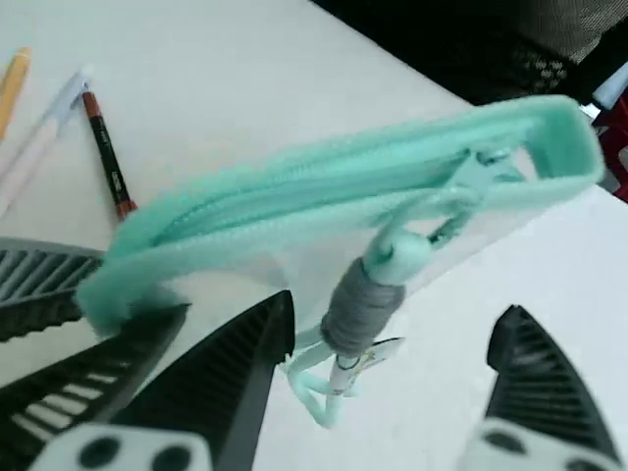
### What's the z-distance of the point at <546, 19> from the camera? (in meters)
0.554

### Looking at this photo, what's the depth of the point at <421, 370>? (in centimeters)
30.6

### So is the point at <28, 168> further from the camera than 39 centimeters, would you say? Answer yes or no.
No.

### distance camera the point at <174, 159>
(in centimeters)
32.8

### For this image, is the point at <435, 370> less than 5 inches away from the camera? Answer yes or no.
No.

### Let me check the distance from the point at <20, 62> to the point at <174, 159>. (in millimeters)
133

